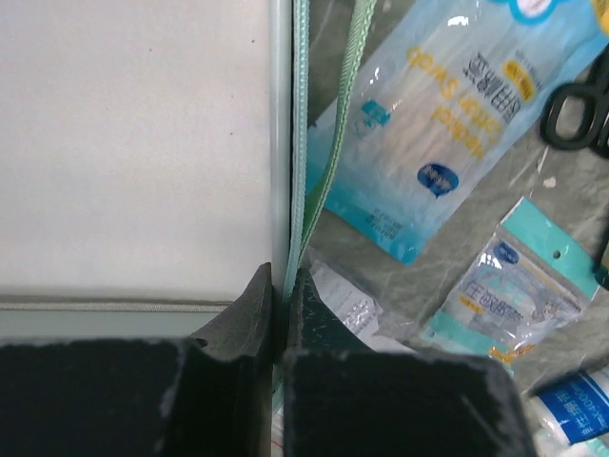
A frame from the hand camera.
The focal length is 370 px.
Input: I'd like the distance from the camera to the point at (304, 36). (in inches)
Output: 3.7
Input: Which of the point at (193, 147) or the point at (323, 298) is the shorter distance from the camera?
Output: point at (193, 147)
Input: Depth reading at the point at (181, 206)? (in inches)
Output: 7.4
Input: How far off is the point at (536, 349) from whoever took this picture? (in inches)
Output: 9.4
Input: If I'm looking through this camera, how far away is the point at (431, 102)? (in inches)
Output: 6.7
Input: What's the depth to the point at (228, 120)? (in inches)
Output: 6.9
